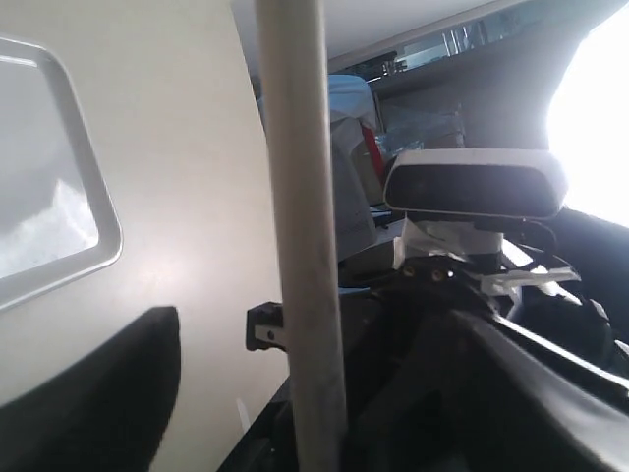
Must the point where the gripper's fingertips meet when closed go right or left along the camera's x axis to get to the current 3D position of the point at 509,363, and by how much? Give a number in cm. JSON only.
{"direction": "right", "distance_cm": 3.5}

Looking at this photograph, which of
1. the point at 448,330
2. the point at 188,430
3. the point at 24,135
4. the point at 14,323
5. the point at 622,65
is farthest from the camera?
the point at 622,65

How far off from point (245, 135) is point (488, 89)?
1.912 m

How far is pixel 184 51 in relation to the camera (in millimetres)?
704

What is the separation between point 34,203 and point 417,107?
93.16 inches

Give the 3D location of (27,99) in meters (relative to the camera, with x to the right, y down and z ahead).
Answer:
(-0.227, -0.091, 0.389)

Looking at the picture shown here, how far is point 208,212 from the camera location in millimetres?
646

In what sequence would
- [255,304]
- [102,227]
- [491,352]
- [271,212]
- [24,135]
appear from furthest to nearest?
[271,212] > [255,304] > [102,227] > [24,135] > [491,352]

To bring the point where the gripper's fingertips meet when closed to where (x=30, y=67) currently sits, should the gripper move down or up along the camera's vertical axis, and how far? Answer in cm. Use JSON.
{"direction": "up", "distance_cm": 15.2}

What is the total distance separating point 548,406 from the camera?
7.7cm

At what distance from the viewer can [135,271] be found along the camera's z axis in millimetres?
467

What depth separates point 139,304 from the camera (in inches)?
18.12

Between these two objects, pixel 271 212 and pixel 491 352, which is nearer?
pixel 491 352

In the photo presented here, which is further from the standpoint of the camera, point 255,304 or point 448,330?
point 255,304

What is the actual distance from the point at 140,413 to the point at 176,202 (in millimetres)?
497

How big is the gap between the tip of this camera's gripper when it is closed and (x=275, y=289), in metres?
0.701

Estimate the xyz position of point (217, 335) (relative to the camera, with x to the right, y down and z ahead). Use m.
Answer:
(-0.115, 0.147, 0.587)

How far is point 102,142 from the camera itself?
469 millimetres

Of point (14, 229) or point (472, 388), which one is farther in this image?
point (14, 229)

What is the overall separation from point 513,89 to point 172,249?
2169 millimetres

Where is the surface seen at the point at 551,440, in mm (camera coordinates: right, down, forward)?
(35, 33, 72)

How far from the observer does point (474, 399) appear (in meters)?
0.100

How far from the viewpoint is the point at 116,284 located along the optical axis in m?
0.437

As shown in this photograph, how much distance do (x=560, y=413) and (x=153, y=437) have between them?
3.09 inches

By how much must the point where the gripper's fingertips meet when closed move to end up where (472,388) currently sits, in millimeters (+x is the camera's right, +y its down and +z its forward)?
(31, 4, -18)

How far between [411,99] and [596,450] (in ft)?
8.502

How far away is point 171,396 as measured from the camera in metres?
0.114
